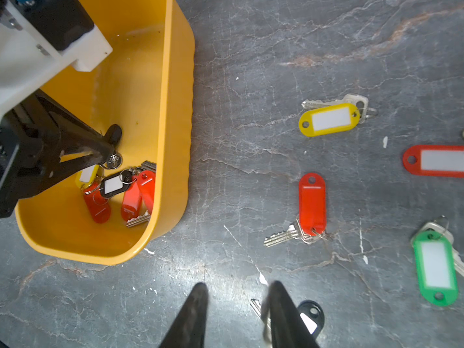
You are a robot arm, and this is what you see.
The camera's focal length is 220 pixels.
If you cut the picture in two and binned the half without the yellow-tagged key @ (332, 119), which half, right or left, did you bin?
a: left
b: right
a
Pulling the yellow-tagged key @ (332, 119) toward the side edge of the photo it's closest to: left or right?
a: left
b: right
b
